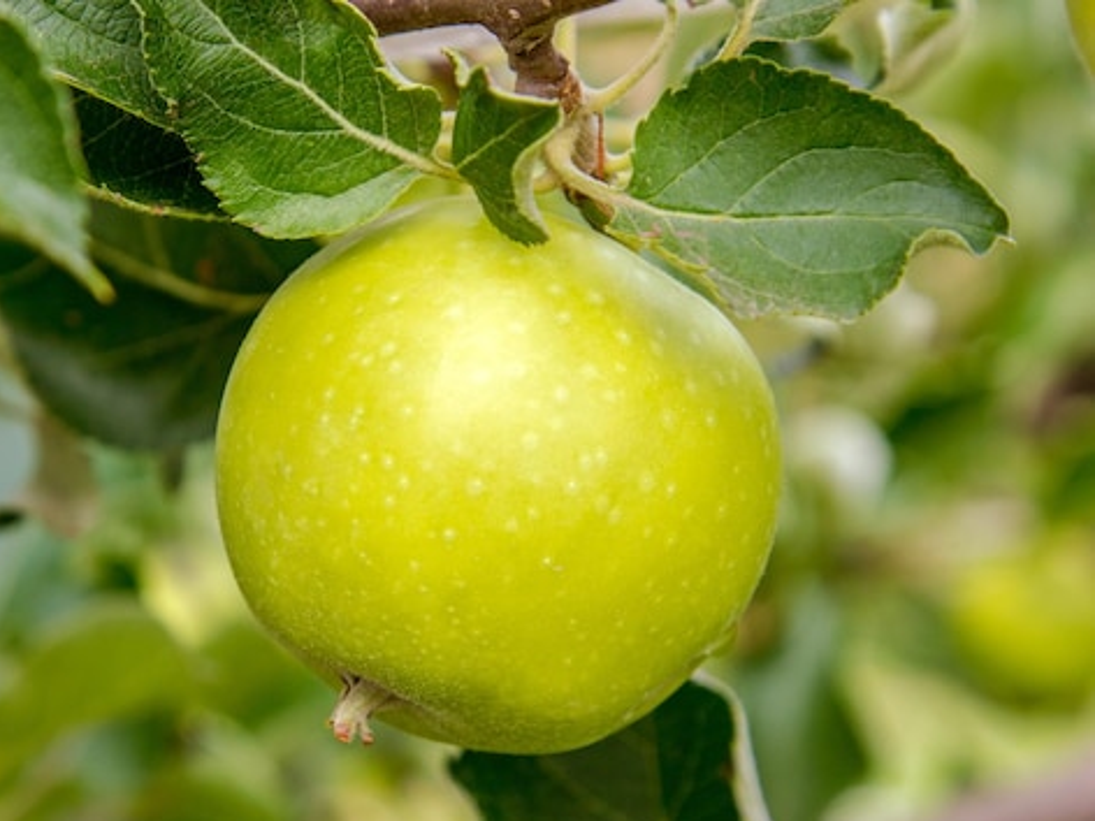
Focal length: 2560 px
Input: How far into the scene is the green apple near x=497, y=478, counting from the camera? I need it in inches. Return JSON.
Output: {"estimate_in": 12.8}
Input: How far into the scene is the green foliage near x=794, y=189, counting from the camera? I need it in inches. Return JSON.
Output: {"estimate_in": 13.3}
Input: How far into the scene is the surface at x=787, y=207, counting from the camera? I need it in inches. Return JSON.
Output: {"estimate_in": 13.3}
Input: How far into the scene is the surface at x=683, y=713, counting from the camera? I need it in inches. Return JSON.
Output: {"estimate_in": 15.7}
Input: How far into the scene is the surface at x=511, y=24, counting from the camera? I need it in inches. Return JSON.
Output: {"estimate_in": 13.4}
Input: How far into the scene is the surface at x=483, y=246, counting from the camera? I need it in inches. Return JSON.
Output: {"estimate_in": 13.4}
